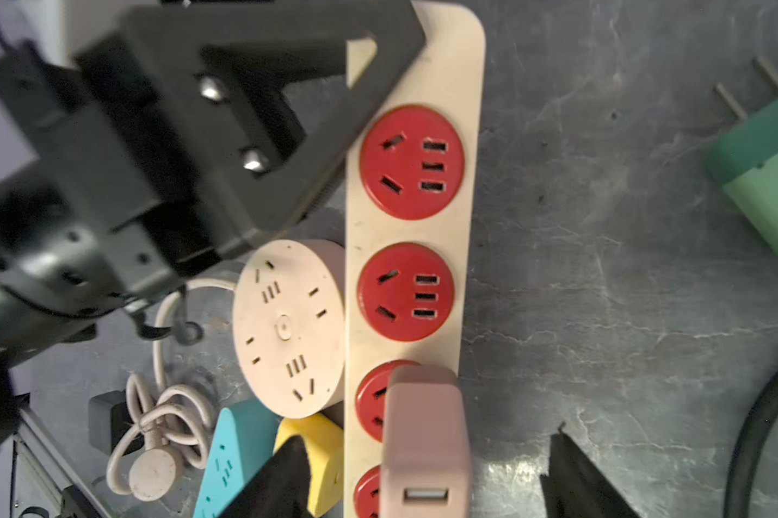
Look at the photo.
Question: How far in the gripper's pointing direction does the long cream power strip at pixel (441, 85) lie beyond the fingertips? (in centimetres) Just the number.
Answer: 6.5

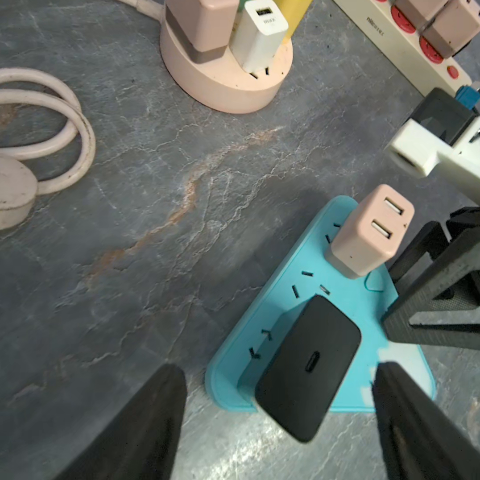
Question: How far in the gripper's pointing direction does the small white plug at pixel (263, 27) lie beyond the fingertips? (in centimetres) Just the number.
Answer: 15.9

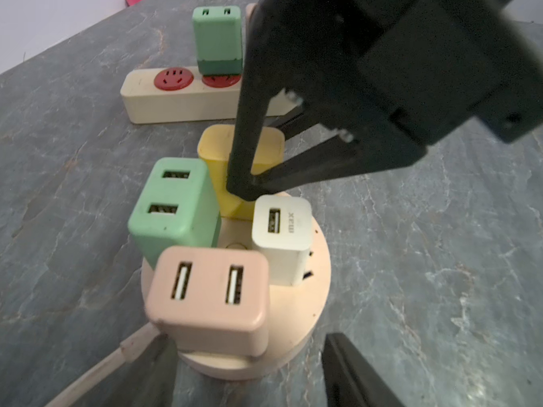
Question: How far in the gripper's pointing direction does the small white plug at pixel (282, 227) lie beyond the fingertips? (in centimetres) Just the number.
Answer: 2.9

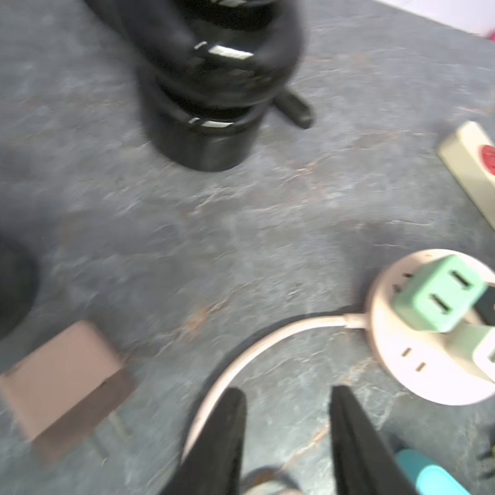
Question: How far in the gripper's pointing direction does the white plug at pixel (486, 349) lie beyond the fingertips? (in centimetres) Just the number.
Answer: 5.3

